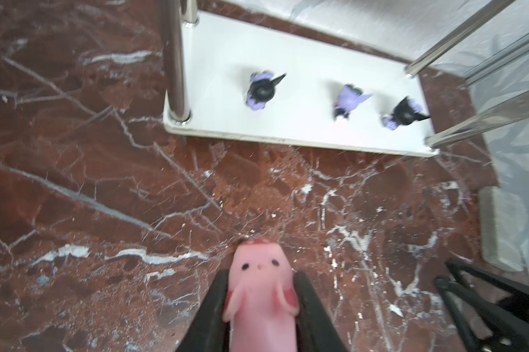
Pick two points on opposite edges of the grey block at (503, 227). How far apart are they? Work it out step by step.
Actual span ≈ 16.3 cm
Edges: (502, 190), (506, 270)
Span in pixels = √((506 − 502)² + (270 − 190)²) = 80 px
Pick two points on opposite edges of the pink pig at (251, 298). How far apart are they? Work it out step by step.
Actual span ≈ 2.4 cm
Edges: (227, 298), (296, 298)
Span in pixels = 296 − 227 = 69 px
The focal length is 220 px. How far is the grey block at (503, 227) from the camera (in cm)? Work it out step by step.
Depth = focal length × actual span ÷ span in pixels = 220 × 16.3 ÷ 80 = 44.8 cm
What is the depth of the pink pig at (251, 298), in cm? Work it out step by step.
Depth = focal length × actual span ÷ span in pixels = 220 × 2.4 ÷ 69 = 7.7 cm
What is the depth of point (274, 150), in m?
0.402
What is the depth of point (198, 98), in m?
0.314
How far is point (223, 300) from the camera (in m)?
0.077
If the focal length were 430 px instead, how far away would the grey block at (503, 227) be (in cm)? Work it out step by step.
Depth = focal length × actual span ÷ span in pixels = 430 × 16.3 ÷ 80 = 87.6 cm
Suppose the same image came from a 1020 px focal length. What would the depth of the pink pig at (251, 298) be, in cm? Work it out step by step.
Depth = focal length × actual span ÷ span in pixels = 1020 × 2.4 ÷ 69 = 35.5 cm
